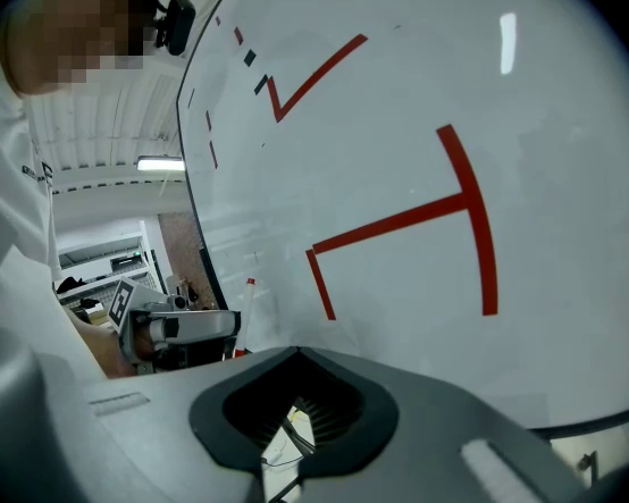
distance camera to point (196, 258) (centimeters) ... 420.4
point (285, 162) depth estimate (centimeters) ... 16.7
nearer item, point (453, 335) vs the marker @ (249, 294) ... point (453, 335)
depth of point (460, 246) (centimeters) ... 9.2
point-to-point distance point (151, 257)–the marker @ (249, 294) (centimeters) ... 227.8
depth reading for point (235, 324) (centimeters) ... 14.9
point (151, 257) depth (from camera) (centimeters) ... 151.7
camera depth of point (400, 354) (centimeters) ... 13.4
